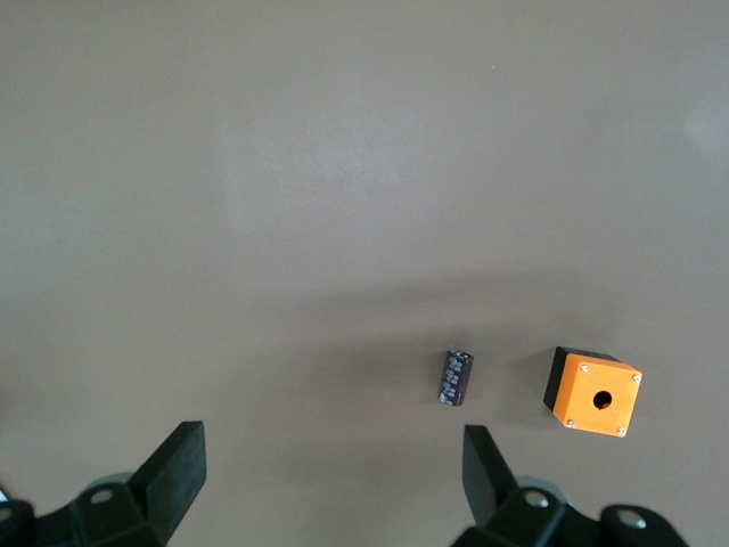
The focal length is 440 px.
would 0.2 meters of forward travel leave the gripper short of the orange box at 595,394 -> Yes
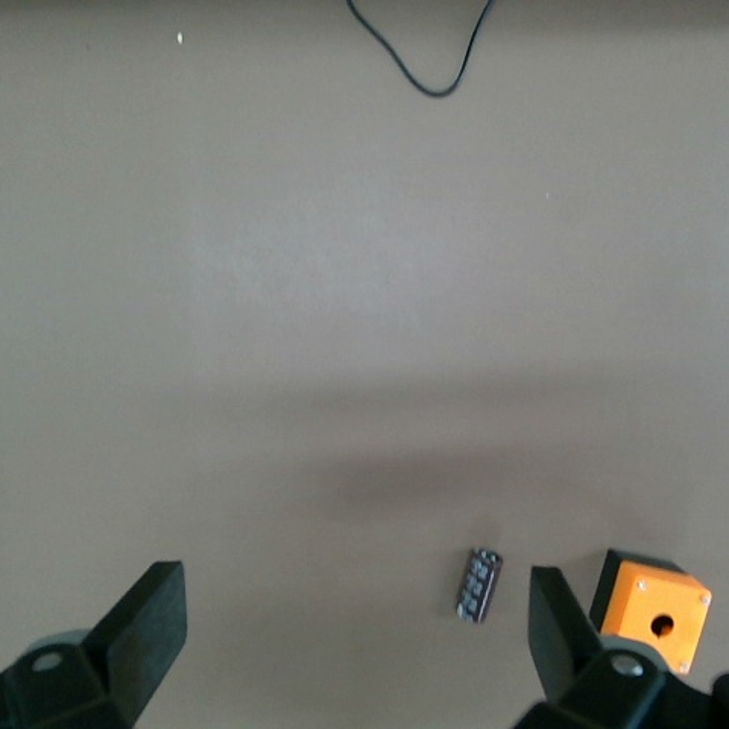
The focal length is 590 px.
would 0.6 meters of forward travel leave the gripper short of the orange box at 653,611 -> No
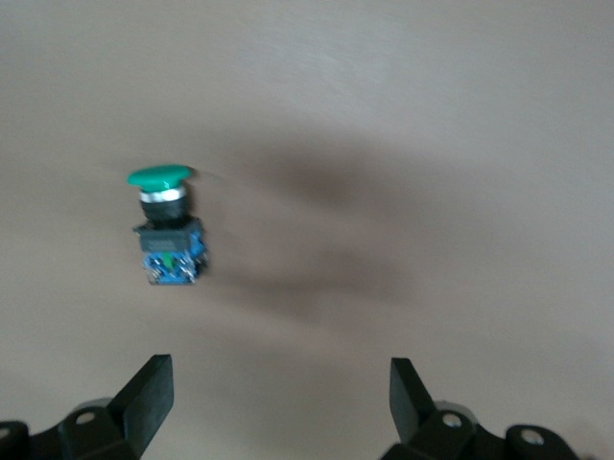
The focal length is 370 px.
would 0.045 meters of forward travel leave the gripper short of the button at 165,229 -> Yes
